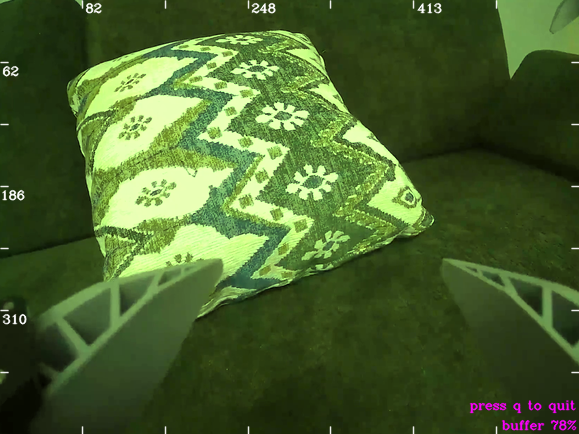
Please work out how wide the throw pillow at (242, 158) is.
32.6 centimeters
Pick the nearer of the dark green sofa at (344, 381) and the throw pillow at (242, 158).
The dark green sofa
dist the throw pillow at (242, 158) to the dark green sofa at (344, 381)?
24.3 centimeters
